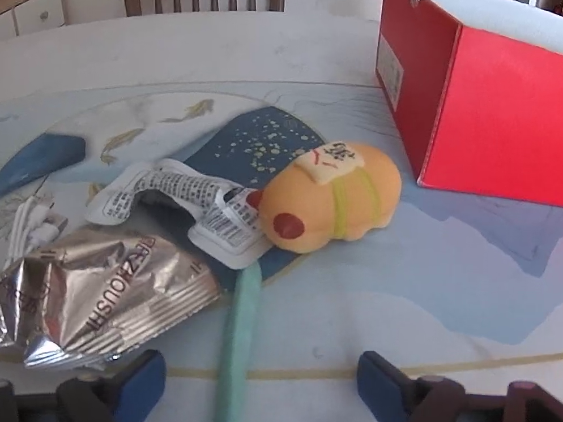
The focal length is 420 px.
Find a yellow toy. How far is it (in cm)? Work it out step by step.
Location: (341, 189)
Edge pixels: (308, 152), (349, 240)
Apparent size = √((349 - 308)² + (240 - 152)²) = 97 px
Actual size ≈ 4.5 cm
Depth = focal length × actual size / apparent size = 420 × 4.5 / 97 = 19.5 cm
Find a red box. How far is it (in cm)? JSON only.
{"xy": [492, 113], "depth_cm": 20.3}
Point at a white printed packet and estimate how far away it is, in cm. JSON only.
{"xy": [227, 233], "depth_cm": 20.1}
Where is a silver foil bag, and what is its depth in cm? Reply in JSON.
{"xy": [82, 299], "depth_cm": 14.4}
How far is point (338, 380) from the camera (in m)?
0.162
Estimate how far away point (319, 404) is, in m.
0.155
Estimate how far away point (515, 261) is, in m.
0.209
